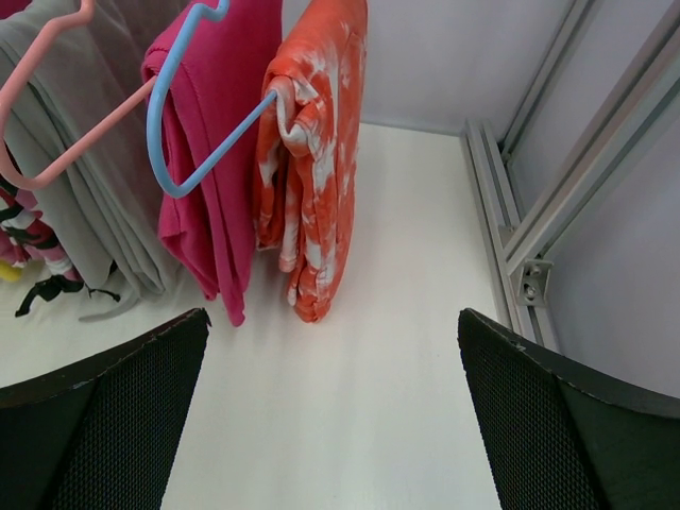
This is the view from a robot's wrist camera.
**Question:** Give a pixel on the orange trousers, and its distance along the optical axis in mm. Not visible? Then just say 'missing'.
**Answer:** [320, 159], 277 mm

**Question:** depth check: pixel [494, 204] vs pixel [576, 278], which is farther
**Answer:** pixel [494, 204]

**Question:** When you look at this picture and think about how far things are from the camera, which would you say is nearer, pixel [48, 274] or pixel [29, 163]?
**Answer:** pixel [29, 163]

